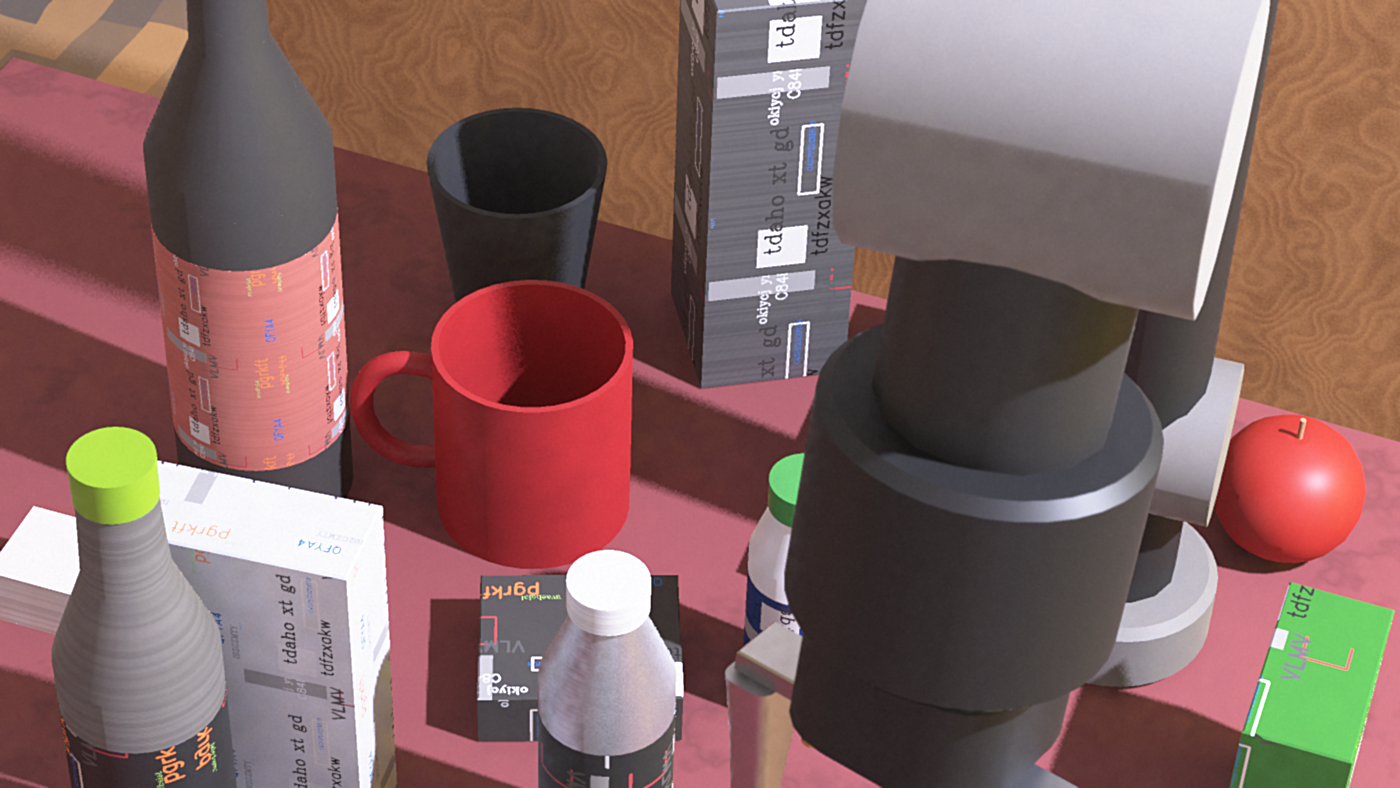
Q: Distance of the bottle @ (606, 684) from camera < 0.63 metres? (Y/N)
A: N
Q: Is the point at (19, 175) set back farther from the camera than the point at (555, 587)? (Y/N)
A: Y
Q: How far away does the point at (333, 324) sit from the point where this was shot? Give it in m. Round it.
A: About 1.3 metres
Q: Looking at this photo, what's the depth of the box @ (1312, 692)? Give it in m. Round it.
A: About 1.2 metres
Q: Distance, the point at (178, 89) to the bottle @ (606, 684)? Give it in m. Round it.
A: About 0.3 metres
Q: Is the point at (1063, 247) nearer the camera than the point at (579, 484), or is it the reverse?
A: The point at (1063, 247)
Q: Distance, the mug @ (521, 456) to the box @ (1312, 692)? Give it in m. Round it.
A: About 0.3 metres
